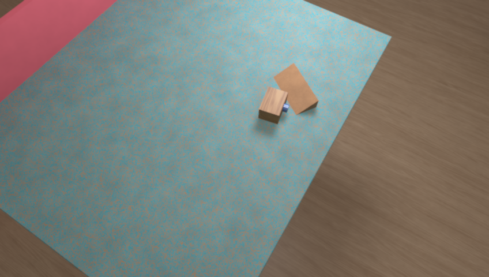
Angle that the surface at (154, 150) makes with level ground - 0 deg
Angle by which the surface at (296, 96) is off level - 28 deg
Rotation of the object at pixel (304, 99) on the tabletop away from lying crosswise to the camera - 66 deg
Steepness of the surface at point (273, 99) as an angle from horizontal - 0 deg
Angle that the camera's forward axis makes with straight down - 28 deg
